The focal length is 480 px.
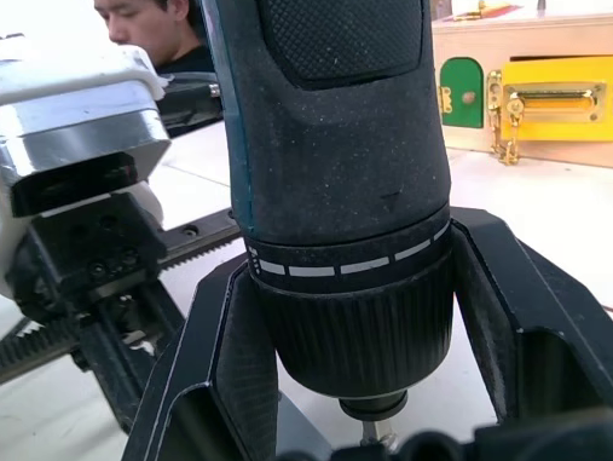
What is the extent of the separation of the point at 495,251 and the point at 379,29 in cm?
3.8

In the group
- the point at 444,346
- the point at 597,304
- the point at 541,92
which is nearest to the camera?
the point at 597,304

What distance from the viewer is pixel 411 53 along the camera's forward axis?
0.228 feet

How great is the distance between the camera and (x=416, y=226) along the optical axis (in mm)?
74

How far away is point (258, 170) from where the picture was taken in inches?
2.79

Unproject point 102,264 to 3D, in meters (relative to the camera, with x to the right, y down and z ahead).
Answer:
(-0.061, 0.010, 0.141)

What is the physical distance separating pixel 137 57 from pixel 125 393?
0.087m

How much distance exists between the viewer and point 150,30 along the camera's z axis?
920mm

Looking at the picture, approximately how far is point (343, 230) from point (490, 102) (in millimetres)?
375

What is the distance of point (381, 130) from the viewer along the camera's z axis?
0.225 ft

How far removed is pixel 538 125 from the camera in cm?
37.6

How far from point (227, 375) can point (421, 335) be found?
0.115 feet

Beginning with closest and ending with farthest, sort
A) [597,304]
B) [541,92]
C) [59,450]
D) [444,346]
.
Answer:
[597,304] < [444,346] < [59,450] < [541,92]

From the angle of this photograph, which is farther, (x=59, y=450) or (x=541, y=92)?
(x=541, y=92)

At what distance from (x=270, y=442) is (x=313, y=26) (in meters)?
0.062

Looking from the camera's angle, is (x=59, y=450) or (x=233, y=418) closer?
(x=233, y=418)

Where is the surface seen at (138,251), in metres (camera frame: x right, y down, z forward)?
(-0.052, 0.006, 0.146)

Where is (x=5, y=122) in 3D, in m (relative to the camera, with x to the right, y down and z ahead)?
(-0.063, -0.023, 0.098)

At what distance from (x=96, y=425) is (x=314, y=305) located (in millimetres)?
158

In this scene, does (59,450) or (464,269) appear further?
(59,450)

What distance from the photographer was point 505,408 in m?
0.065

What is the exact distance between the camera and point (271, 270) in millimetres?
76

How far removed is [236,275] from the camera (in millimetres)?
82
